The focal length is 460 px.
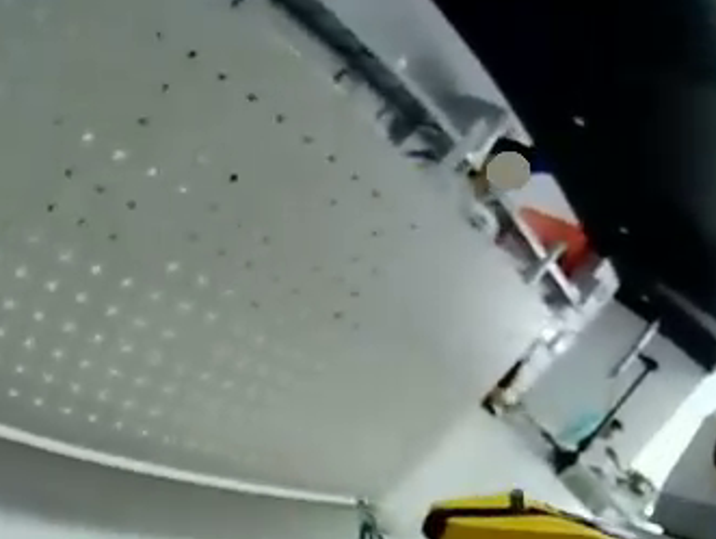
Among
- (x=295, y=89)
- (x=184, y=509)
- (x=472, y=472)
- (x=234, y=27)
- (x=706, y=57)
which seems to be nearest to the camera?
(x=234, y=27)

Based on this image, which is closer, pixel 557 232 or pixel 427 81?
pixel 427 81

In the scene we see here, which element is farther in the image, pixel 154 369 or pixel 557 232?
pixel 557 232

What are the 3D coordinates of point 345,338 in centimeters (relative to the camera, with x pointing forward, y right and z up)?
(43.0, -1.2, -6.5)

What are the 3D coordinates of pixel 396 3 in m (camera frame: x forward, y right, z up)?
(2.693, 0.223, 1.797)

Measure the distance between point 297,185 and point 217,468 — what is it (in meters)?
0.299

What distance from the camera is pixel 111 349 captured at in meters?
0.320

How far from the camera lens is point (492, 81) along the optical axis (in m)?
3.302

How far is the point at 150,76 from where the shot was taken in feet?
0.829

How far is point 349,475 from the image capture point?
0.543m

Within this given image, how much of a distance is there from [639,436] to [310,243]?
5.557 meters

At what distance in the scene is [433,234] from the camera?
41.9cm

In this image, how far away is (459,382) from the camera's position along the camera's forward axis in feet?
1.817

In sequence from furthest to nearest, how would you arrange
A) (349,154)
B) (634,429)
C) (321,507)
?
(634,429)
(321,507)
(349,154)

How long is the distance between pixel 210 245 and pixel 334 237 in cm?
10.0

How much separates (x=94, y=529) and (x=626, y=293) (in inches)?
232.72

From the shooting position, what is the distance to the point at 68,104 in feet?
0.767

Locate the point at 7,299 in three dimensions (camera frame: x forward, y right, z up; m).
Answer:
(0.260, -0.250, -0.005)

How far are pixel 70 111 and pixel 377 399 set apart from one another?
16.20 inches

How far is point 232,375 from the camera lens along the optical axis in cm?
38.9

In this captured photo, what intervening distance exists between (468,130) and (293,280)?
8.626 ft

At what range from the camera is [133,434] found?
0.362m

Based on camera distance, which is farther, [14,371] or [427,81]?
[427,81]
